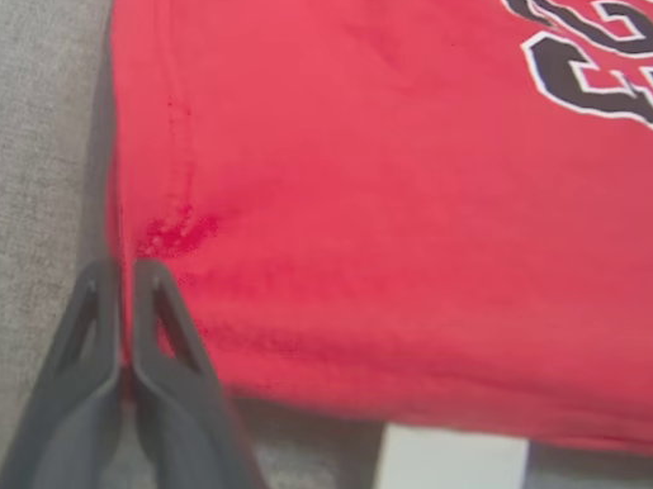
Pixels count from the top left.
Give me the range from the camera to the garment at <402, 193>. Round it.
16 centimeters

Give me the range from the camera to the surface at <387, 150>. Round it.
17 centimeters

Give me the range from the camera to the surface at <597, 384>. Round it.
14 centimeters

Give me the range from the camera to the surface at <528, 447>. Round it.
15 centimeters

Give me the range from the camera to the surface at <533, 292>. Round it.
16 centimeters

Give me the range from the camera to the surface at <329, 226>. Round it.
15 centimeters

